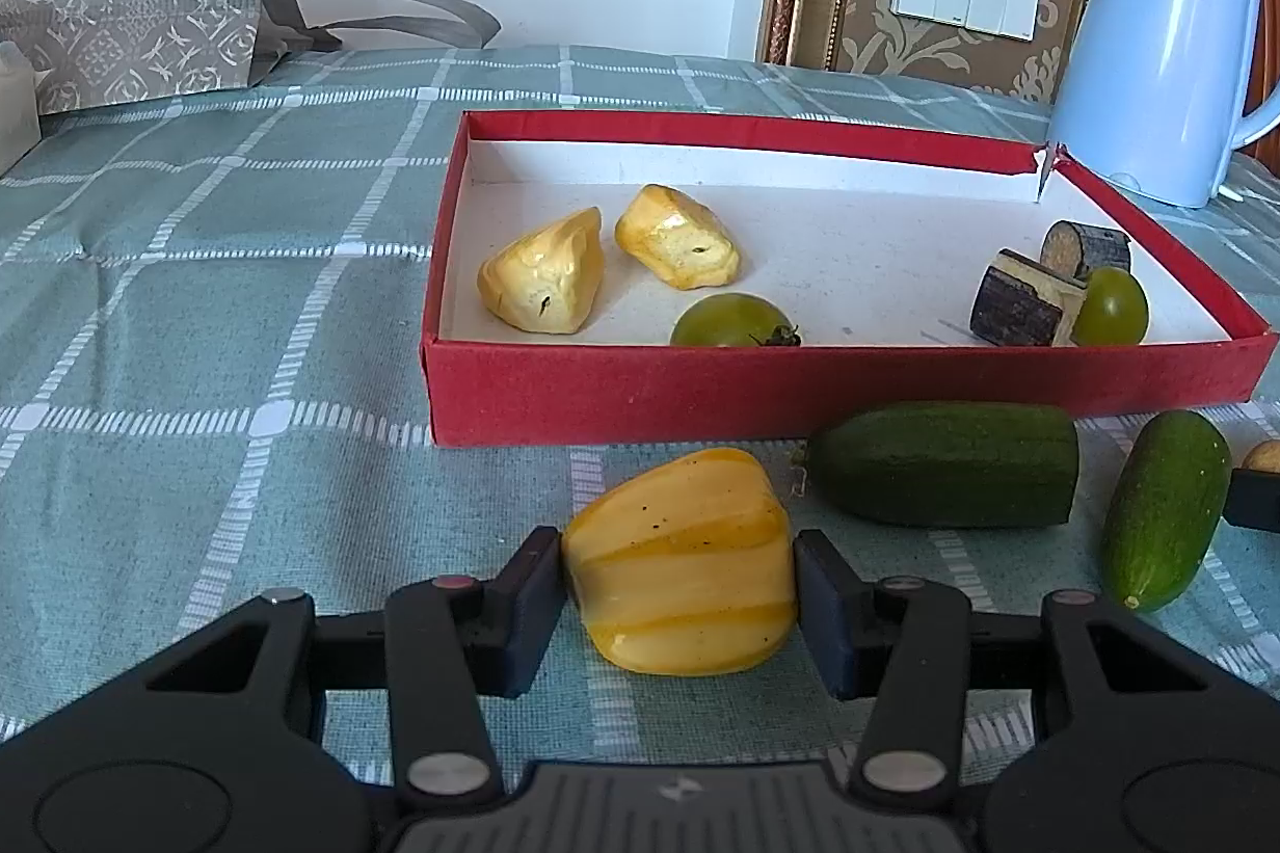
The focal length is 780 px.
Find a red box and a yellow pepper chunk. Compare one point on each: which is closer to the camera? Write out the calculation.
Red box: pixel (499, 387), depth ≈ 19.0 cm
Yellow pepper chunk: pixel (677, 565), depth ≈ 14.0 cm
Compare the depths: 14.0 < 19.0
Answer: yellow pepper chunk
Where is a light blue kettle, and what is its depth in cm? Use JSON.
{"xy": [1151, 97], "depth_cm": 47.9}
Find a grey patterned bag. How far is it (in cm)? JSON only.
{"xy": [129, 11], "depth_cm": 39.4}
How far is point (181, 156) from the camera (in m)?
0.356
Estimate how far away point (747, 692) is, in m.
0.147
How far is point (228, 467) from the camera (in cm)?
18.1
